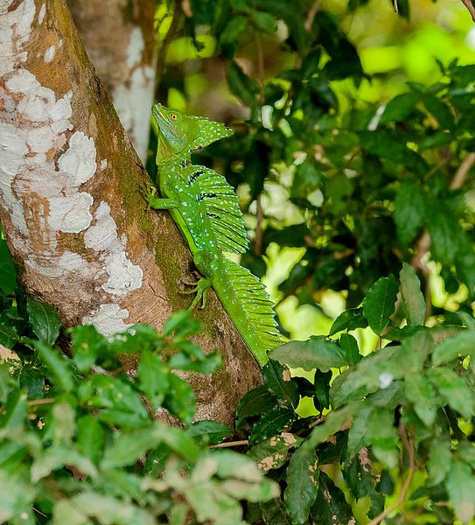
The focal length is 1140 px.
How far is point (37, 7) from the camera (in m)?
1.10
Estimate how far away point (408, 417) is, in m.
1.04
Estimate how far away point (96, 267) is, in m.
1.21
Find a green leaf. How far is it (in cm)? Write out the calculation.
Position in the image: (147, 442)
Opposite edges: (105, 451), (192, 437)
Apparent span = √((192 - 105)² + (451 - 437)²) = 88 px
Physical span ≈ 7.0 cm
Depth = focal length × physical span / apparent span = 1140 × 7.0 / 88 = 90.7 cm
